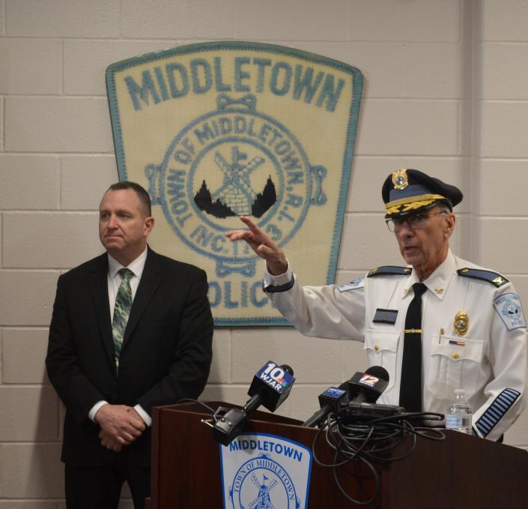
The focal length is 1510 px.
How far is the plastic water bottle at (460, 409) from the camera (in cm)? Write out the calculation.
Opposite edges: (459, 389), (459, 432)
True size across the view ≈ 11.7 cm
Size in the image = 432 − 389 = 43 px
Depth = focal length × true size / size in the image = 1510 × 11.7 / 43 = 410.9 cm
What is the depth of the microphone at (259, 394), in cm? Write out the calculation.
Opposite edges: (215, 439), (291, 367)
True size across the view ≈ 26.6 cm
Size in the image = √((291 − 215)² + (439 − 367)²) = 105 px
Depth = focal length × true size / size in the image = 1510 × 26.6 / 105 = 382.5 cm
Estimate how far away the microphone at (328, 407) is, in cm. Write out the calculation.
Opposite edges: (347, 382), (303, 425)
True size across the view ≈ 15.2 cm
Size in the image = √((347 − 303)² + (425 − 382)²) = 62 px
Depth = focal length × true size / size in the image = 1510 × 15.2 / 62 = 370.2 cm
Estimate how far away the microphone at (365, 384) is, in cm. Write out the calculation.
Opposite edges: (346, 382), (388, 382)
True size across the view ≈ 10.5 cm
Size in the image = 388 − 346 = 42 px
Depth = focal length × true size / size in the image = 1510 × 10.5 / 42 = 377.5 cm
